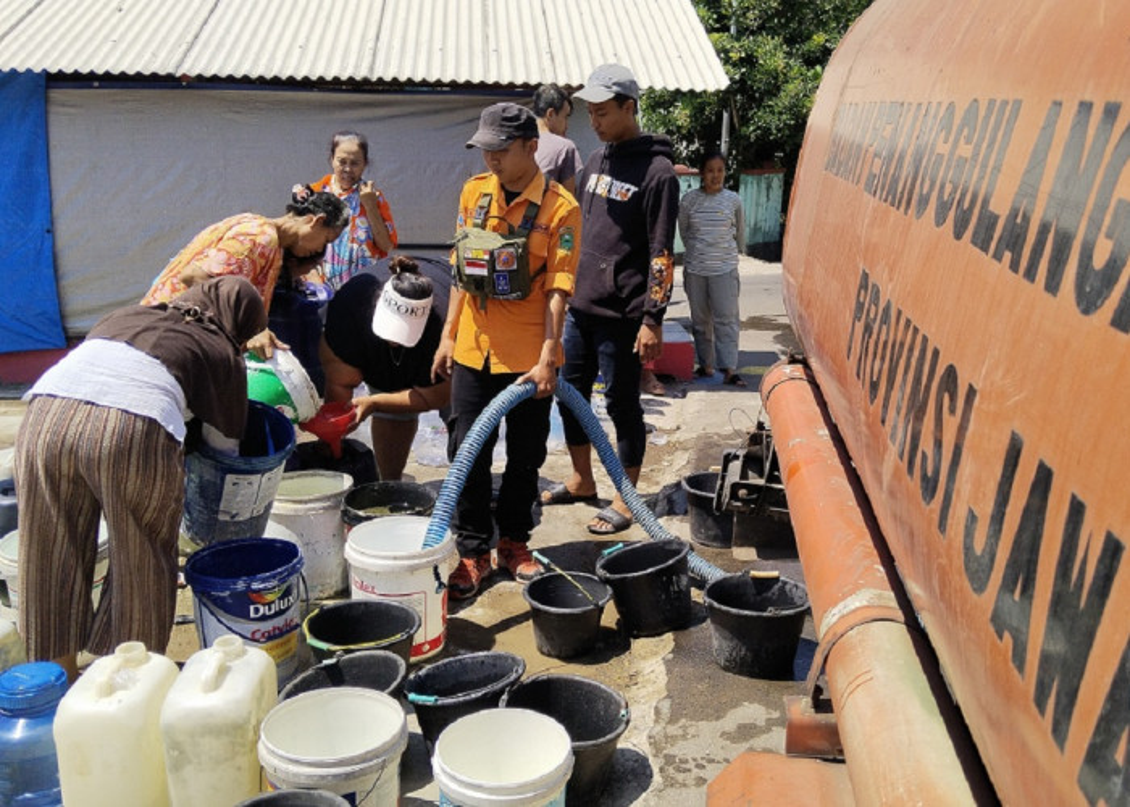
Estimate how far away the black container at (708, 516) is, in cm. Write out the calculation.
Edge pixels: (703, 471), (715, 548)
True size ≈ 39.8 cm
Size in pixels = √((715 - 703)² + (548 - 471)²) = 78 px
Focal length ≈ 1050 px
Depth = focal length · true size / size in pixels = 1050 · 39.8 / 78 = 535.8 cm
